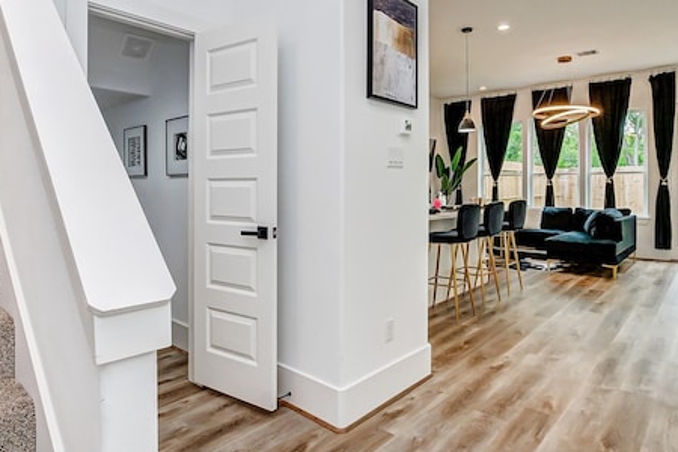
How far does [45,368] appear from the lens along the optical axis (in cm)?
126

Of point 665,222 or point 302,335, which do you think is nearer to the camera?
point 302,335

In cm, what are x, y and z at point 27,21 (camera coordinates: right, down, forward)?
(-97, -64, 135)

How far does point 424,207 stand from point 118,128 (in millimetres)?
2961

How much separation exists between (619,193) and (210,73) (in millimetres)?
7126

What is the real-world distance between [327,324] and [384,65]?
1.42 metres

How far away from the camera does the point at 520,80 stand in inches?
300

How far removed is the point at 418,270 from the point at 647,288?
151 inches

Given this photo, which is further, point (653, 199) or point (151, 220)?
point (653, 199)

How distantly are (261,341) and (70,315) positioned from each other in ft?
4.62

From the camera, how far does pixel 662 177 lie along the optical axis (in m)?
6.70

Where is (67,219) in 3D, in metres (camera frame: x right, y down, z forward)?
(-0.59, -0.02, 0.99)

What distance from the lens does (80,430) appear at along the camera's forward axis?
1054 mm

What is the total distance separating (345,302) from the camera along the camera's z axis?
2.27 metres

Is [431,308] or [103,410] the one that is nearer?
[103,410]

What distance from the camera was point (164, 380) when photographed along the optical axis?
113 inches

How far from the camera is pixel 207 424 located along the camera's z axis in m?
2.31

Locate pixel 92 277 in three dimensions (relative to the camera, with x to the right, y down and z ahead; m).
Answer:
(-0.50, 0.10, 0.92)

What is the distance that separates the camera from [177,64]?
3305 mm

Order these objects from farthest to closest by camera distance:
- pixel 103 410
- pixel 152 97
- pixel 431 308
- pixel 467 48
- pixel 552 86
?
1. pixel 552 86
2. pixel 467 48
3. pixel 431 308
4. pixel 152 97
5. pixel 103 410

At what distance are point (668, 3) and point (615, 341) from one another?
353 cm

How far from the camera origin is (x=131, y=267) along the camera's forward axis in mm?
985

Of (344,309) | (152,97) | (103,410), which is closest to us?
(103,410)
